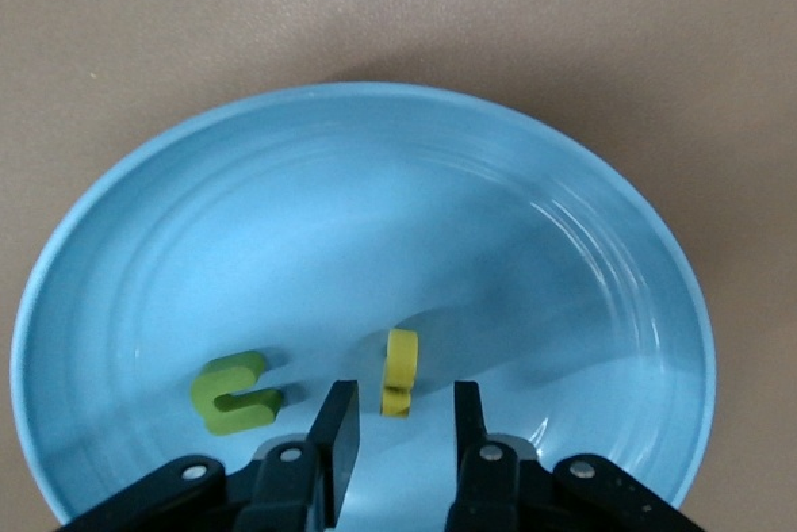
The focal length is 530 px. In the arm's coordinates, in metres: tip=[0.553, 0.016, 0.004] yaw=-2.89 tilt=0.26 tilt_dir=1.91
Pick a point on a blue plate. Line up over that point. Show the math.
Blue plate: at (407, 194)
Where the gripper would land: (404, 401)
Error right in the image ≈ 0.003 m
Error up in the image ≈ 0.069 m
Image right, in the arm's axes = (cos(yaw), sin(yaw)) = (cos(-2.89), sin(-2.89)) = (-0.969, -0.249)
Image up, in the arm's axes = (-sin(yaw), cos(yaw)) = (0.249, -0.969)
Move = error right · image right + error up · image up = 0.003 · (-0.969, -0.249) + 0.069 · (0.249, -0.969) = (0.014, -0.068) m
Target = tip + move = (0.553, 0.016) + (0.014, -0.068) = (0.567, -0.052) m
Distance to move = √(0.014² + (-0.068)²) = 0.069 m
Lined up before the move (within 0.02 m)? 0.069 ≥ 0.02, so no
